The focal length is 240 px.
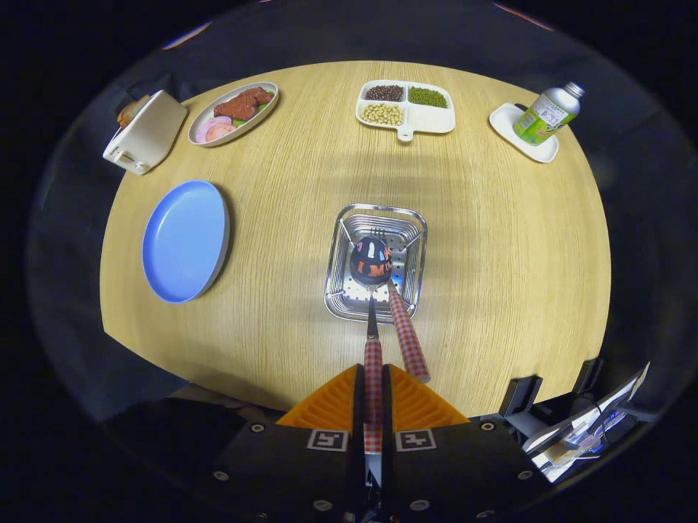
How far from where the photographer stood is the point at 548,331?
0.25 metres

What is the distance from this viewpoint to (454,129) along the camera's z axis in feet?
0.97

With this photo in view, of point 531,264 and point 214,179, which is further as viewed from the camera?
point 214,179

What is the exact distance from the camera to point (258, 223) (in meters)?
0.32

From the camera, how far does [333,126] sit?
1.052 ft

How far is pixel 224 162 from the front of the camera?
33.8 cm

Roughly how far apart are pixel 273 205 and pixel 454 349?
0.33 metres

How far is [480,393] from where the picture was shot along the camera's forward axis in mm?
255

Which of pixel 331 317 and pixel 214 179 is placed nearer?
pixel 331 317

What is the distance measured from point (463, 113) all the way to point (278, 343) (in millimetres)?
510

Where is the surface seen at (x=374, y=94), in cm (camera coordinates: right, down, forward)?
(3.1, -33.1, 30.9)

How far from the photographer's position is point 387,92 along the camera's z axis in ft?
1.00

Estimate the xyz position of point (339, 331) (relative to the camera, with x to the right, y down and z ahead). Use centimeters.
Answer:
(-1.4, 10.1, 28.9)

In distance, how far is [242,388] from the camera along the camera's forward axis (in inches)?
11.79

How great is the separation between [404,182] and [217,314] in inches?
13.58

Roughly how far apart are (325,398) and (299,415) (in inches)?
0.76

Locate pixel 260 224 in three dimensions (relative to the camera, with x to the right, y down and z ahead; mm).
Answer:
(-125, -60, 316)

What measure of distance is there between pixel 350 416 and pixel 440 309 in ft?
0.75

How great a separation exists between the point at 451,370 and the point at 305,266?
0.825 ft

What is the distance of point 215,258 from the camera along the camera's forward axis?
1.000ft
